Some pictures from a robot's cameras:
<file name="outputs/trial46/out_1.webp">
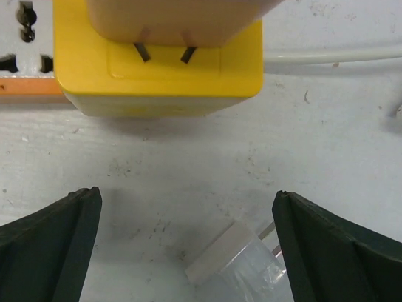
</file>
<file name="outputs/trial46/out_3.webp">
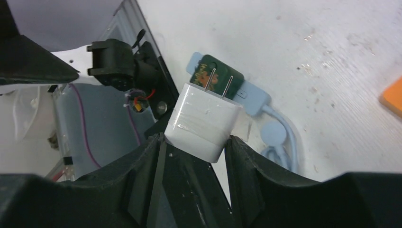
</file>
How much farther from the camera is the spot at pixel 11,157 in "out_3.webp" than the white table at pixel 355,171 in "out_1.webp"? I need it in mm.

852 millimetres.

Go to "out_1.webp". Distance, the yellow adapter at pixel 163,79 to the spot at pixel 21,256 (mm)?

60 millimetres.

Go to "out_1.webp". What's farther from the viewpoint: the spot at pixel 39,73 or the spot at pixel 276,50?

The spot at pixel 276,50.

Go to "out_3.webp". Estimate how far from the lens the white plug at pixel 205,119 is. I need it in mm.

131 millimetres.

